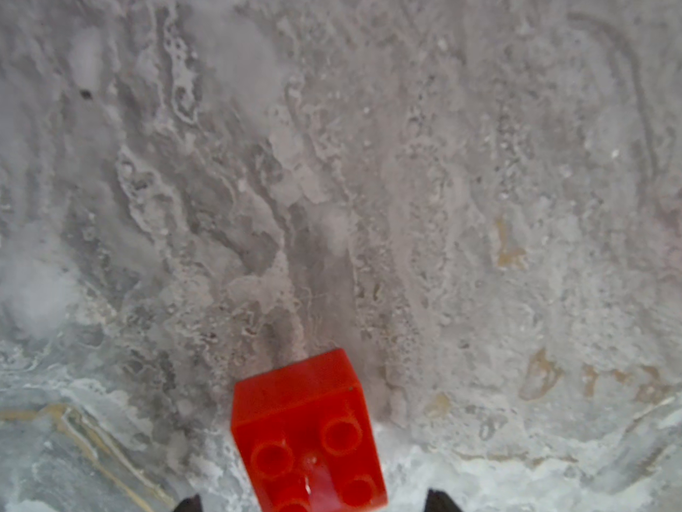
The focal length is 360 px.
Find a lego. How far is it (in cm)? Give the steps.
Position in the image: (300, 421)
Edges: (245, 467), (369, 425)
Size in pixels = sqrt((369 - 245)**2 + (467 - 425)**2) = 131 px
Physical size ~ 2.9 cm
Depth = focal length * physical size / size in pixels = 360 * 2.9 / 131 = 8.0 cm
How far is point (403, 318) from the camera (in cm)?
9.9
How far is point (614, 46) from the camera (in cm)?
8.6
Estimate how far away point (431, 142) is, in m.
0.086
